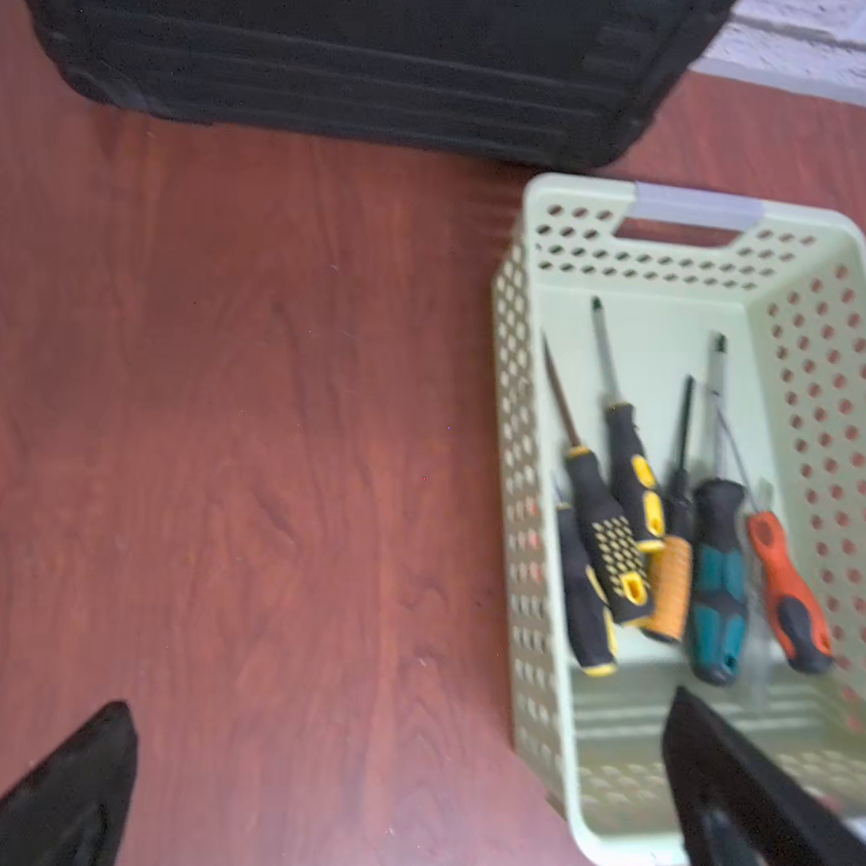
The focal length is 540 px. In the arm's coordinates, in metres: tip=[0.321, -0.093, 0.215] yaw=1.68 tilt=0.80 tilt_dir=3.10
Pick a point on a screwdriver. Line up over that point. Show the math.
Screwdriver: at (616, 558)
Spot straight below the gripper: (340, 640)
Gap right in the picture ≈ 0.150 m
Gap up in the picture ≈ 0.039 m
Picture right, in the arm's axes = (cos(yaw), sin(yaw)) = (cos(1.68), sin(1.68)) = (-0.109, 0.994)
Picture up, in the arm's axes = (-sin(yaw), cos(yaw)) = (-0.994, -0.109)
Move = gap right × picture right + gap up × picture up = 0.150 × (-0.109, 0.994) + 0.039 × (-0.994, -0.109) = (-0.055, 0.145) m
Target = tip + move = (0.321, -0.093) + (-0.055, 0.145) = (0.266, 0.052) m
Distance to move = √((-0.055)² + 0.145²) = 0.155 m
Already lined up (within 0.02 m)? 0.155 ≥ 0.02, so no
